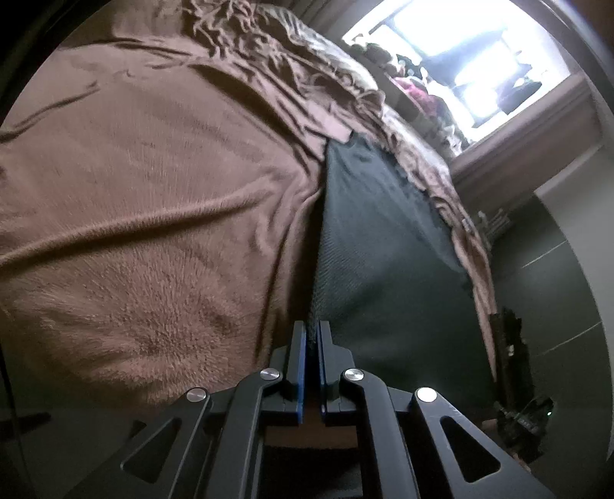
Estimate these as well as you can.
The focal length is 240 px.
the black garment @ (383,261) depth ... 0.259m
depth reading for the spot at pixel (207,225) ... 0.148m
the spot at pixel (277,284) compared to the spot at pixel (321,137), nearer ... the spot at pixel (277,284)
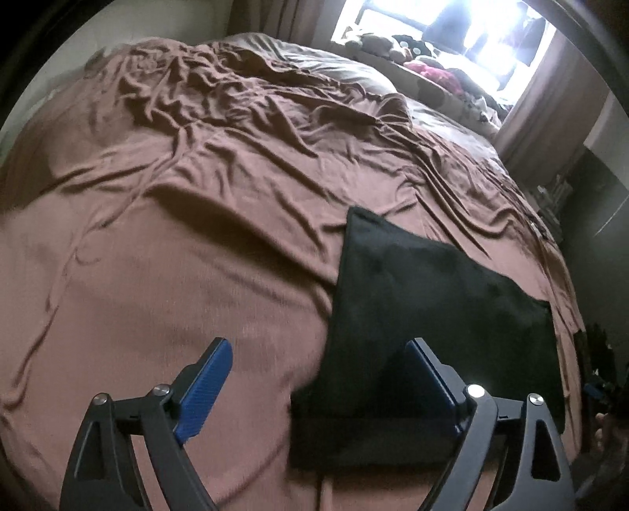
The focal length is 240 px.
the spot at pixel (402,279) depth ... 0.253m
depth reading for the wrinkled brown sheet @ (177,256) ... 0.196m
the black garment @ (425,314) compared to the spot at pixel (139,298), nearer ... the spot at pixel (139,298)
